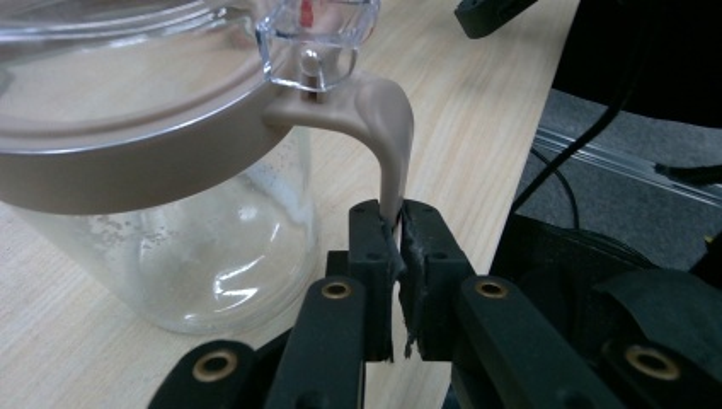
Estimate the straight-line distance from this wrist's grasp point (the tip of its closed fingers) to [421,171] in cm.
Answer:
8.0

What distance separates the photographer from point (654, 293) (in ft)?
0.807

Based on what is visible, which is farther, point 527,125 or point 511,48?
point 511,48

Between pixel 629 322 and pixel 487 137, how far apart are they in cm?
16.7

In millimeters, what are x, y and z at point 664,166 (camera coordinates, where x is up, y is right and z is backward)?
(109, 855, -1031)

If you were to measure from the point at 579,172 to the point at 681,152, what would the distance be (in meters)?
0.344

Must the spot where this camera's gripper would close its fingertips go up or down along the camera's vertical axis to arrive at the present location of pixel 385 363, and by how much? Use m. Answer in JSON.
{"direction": "down", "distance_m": 0.049}

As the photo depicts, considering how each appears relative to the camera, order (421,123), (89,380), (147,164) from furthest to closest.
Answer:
(421,123), (89,380), (147,164)

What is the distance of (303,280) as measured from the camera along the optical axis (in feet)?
0.449

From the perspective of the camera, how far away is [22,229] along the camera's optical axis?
0.149 metres

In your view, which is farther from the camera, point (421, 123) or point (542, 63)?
point (542, 63)

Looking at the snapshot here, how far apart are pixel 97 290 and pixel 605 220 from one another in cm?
106.3

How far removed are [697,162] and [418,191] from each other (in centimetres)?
128.5

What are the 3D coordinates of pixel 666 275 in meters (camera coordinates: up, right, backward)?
(-0.050, 0.218, -0.261)

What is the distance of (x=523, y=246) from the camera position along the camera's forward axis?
36.3 cm

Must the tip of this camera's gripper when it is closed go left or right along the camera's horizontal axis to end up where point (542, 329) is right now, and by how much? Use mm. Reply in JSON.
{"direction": "right", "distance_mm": 19}

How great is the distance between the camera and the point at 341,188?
0.176 metres

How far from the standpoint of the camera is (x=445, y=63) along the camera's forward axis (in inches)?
9.63

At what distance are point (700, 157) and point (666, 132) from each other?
0.376ft

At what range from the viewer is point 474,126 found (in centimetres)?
21.0

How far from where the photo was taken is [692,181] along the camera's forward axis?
945 mm

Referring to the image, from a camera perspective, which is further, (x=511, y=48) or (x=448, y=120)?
(x=511, y=48)

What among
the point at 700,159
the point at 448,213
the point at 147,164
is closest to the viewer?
the point at 147,164

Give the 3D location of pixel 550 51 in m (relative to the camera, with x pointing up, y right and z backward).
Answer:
(0.110, 0.137, -0.265)

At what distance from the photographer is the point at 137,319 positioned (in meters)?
0.132

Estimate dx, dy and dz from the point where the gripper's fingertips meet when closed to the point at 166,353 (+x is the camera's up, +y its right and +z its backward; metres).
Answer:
(-0.044, -0.077, -0.013)

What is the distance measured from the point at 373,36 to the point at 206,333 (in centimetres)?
22.0
